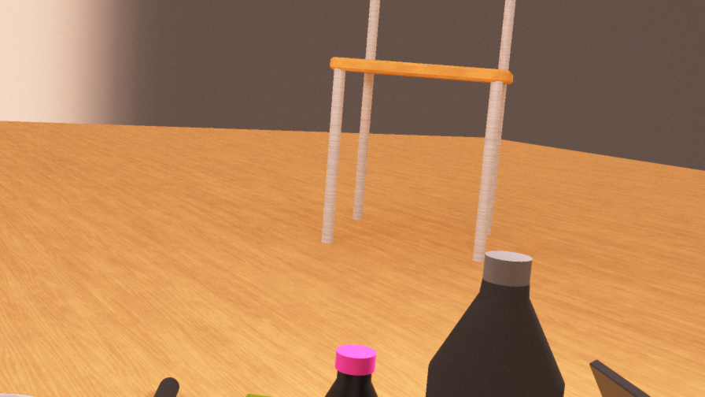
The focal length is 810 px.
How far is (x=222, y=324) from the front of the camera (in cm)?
132.7

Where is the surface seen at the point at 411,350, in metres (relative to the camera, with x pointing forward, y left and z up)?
(1.273, -0.093, -0.239)

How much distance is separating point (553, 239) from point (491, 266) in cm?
189.0

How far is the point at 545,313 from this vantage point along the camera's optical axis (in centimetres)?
154.7

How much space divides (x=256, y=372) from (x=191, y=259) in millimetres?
667

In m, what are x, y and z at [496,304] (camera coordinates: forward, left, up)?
(0.507, -0.090, -0.066)

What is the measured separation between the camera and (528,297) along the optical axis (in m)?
0.51

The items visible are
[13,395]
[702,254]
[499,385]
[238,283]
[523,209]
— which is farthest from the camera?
[523,209]

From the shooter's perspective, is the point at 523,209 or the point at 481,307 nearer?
the point at 481,307

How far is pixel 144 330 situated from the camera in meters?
1.27

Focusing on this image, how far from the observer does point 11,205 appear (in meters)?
2.19

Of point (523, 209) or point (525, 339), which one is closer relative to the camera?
point (525, 339)

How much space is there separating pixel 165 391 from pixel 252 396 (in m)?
0.11

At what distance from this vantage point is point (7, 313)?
4.252ft

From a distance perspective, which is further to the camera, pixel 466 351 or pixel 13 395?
pixel 13 395

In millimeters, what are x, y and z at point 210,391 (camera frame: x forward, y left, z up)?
(1053, 184, -250)

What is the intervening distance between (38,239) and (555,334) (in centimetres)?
114.9

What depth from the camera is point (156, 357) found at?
1.16 meters

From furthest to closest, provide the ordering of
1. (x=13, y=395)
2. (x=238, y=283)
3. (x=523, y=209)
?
(x=523, y=209) → (x=238, y=283) → (x=13, y=395)

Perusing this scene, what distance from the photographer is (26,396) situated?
0.89 m

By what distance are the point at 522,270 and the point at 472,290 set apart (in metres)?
1.19

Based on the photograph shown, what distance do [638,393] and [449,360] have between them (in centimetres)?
18.6

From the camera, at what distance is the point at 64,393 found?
39.75 inches
